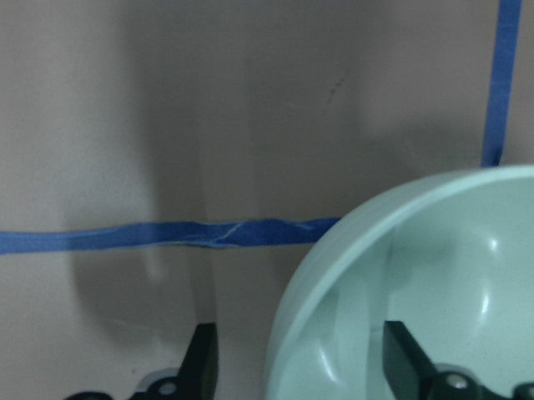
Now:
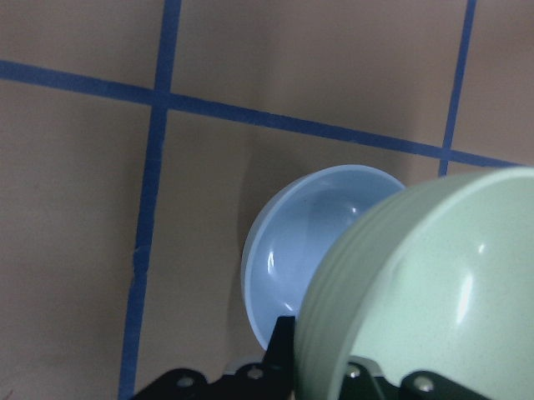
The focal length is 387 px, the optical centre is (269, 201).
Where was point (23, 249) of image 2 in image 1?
out of view
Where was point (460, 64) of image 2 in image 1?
out of view
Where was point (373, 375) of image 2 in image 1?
on the gripper
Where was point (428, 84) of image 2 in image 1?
out of view
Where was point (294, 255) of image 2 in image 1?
out of view
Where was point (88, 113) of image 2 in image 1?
out of view
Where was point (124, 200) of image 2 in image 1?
out of view
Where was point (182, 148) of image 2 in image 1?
out of view
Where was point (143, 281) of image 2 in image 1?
out of view
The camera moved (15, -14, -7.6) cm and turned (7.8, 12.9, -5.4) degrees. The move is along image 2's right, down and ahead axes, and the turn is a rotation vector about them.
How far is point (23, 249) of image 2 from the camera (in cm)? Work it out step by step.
In image 1: out of view, so can't triangulate
Depth ≈ 22.0 cm
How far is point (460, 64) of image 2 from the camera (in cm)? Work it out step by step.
In image 1: out of view, so can't triangulate
Depth ≈ 32.9 cm
